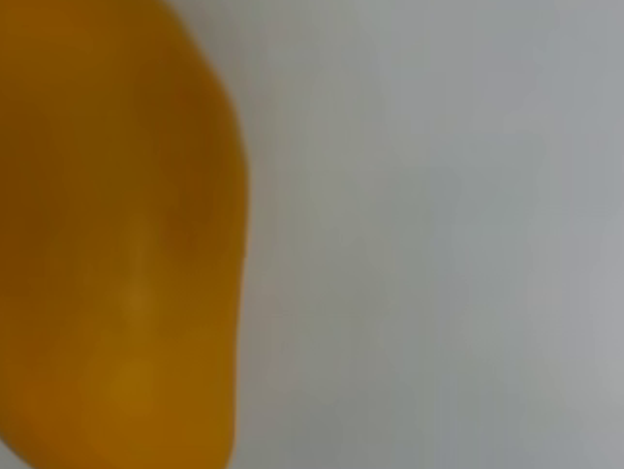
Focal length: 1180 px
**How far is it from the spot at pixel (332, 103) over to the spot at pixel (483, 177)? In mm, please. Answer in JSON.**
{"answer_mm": 39}

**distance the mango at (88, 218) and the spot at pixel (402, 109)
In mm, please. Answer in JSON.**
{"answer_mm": 81}

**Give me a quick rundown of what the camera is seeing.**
A smooth, rounded orange-yellow object fills the left side of the frame and is cut off by its edge. The rest of the view is a plain pale grey surface with nothing else clearly on it.

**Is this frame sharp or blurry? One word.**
Blurry

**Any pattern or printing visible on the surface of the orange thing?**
No, it looks smooth and plain, with only soft changes in shade and a faint highlight.

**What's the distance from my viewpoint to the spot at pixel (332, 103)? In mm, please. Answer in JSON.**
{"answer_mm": 278}

